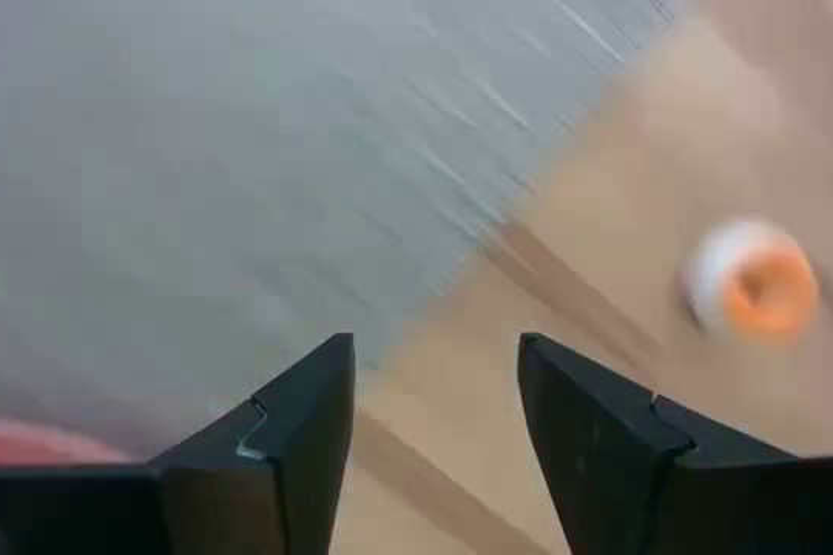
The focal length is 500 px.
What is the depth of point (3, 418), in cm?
19.1
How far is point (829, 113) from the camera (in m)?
0.218
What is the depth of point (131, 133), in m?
0.192
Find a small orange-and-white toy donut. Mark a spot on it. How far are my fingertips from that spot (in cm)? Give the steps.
Where the fingertips would meet: at (446, 360), depth ≈ 10.9 cm
Small orange-and-white toy donut: at (750, 282), depth ≈ 20.5 cm
Forward = object depth − fingertip depth = 20.5 − 10.9 = 9.6 cm
Right of the fingertips ≈ 13.5 cm
Down from the fingertips ≈ -1.5 cm
Straight-line distance = √(forward² + right² + down²) = √(9.6² + 13.5² + (-1.5)²) = 16.6 cm
